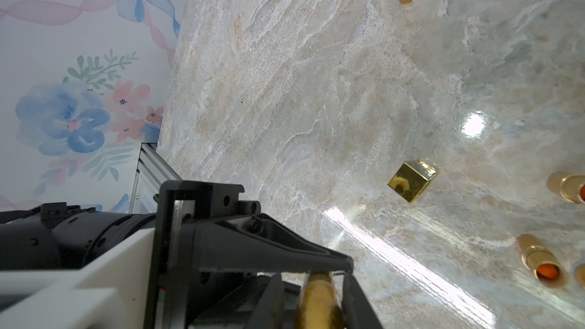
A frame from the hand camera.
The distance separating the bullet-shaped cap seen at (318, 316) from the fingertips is 0.023 m.
